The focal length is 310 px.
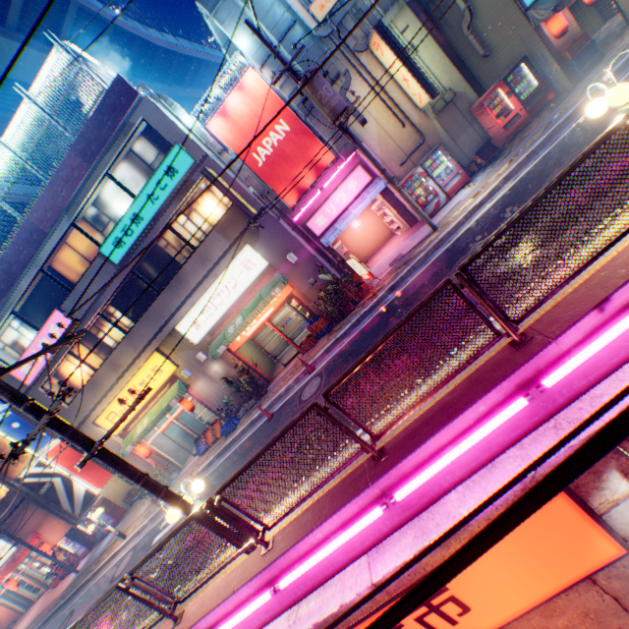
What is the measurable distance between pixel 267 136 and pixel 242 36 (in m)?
3.58

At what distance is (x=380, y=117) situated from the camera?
13.9 metres

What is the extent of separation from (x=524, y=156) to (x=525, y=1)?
218 inches

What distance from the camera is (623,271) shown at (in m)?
3.64

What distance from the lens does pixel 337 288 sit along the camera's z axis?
13.9 meters

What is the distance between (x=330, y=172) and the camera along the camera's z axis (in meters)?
15.0

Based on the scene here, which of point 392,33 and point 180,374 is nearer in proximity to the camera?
point 392,33

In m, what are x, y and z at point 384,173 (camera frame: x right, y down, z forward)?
(2.70, -5.42, 12.09)

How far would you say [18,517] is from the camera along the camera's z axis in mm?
22422

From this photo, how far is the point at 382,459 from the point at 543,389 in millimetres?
2261

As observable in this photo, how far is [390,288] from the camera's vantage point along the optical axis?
12406 mm

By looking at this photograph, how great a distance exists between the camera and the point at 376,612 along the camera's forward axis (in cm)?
451

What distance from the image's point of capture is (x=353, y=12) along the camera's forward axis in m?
12.7

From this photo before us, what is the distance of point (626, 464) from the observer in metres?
3.85

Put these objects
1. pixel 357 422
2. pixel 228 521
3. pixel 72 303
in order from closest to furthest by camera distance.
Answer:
pixel 357 422 → pixel 228 521 → pixel 72 303

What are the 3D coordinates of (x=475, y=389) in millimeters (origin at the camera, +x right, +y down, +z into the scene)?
(2106, 985, 4121)

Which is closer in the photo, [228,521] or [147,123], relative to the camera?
[228,521]

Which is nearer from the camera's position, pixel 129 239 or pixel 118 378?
pixel 129 239

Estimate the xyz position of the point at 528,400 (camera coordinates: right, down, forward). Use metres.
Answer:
(2.54, 1.02, 3.73)

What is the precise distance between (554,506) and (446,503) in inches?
49.8

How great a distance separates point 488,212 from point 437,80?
720 cm

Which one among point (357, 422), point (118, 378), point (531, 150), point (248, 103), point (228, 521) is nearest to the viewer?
point (357, 422)

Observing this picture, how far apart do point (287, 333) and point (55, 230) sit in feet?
38.6
